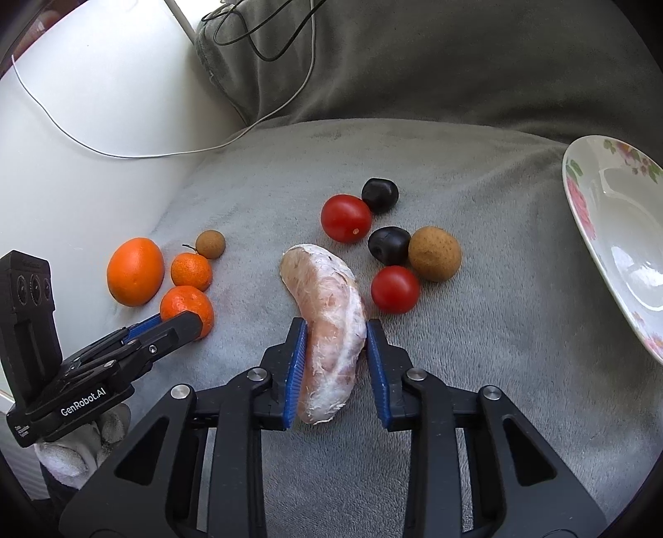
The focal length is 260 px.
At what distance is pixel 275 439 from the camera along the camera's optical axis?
11.0 cm

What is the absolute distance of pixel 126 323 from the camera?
8.33 inches

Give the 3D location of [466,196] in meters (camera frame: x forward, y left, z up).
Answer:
(0.148, -0.088, 0.043)

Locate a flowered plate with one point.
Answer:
(580, 199)

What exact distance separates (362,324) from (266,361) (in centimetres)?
4.5

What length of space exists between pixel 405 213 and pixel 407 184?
27 mm

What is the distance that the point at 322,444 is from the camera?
4.05 inches

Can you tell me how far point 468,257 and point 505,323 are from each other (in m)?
0.043

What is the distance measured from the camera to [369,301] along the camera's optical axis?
139mm

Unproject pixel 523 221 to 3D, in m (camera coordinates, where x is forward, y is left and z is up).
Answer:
(0.126, -0.119, 0.025)

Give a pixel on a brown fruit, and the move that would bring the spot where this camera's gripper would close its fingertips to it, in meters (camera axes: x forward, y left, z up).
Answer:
[434, 253], offset (-0.012, -0.048, 0.040)

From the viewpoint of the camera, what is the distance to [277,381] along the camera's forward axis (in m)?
0.075

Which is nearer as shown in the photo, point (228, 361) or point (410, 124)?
point (228, 361)

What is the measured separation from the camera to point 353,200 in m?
0.152

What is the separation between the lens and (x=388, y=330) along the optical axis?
0.127 meters

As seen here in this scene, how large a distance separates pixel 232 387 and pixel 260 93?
373 mm

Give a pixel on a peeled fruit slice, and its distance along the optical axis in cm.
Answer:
(327, 327), 10.8 cm

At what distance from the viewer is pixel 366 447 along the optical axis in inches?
3.80

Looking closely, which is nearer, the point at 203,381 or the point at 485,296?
the point at 485,296

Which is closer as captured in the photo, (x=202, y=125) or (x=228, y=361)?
(x=228, y=361)
